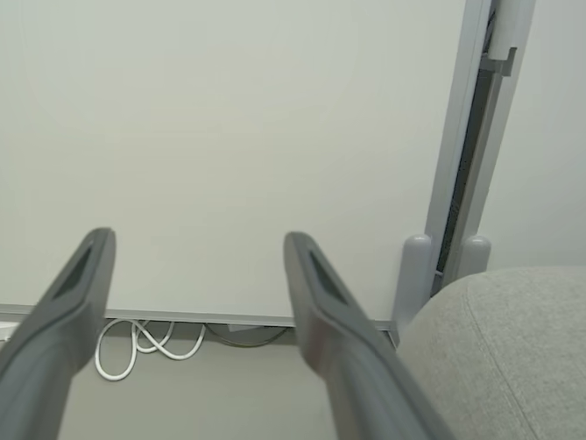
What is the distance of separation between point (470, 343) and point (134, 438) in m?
0.486

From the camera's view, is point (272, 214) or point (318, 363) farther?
point (272, 214)

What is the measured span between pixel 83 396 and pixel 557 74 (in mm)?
806

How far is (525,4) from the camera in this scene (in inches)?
21.82

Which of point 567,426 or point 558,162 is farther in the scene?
point 558,162

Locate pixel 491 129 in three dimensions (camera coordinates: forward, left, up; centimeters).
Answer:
(62.0, -25.4, 11.9)

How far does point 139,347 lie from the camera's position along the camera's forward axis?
0.744 m

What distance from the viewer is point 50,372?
6.5 cm

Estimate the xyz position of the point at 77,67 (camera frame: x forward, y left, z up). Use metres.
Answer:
(0.539, 0.292, 0.209)

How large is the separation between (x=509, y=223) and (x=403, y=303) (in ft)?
0.629

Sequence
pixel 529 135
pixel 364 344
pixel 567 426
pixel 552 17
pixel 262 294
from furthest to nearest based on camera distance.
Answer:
pixel 262 294
pixel 529 135
pixel 552 17
pixel 567 426
pixel 364 344

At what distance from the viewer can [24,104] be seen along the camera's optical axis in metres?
0.553

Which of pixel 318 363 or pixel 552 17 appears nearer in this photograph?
pixel 318 363

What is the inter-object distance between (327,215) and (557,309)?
1.142 feet

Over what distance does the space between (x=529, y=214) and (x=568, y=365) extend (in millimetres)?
420

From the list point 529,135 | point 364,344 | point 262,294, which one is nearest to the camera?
point 364,344

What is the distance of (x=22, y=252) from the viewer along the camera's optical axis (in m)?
0.659

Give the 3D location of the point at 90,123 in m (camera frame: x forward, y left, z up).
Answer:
(0.572, 0.289, 0.140)

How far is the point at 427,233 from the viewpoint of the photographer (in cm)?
68.5

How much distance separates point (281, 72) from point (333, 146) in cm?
12.4

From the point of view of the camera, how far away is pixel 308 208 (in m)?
0.653

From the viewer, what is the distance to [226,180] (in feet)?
2.052

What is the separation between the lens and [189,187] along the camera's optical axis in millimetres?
626
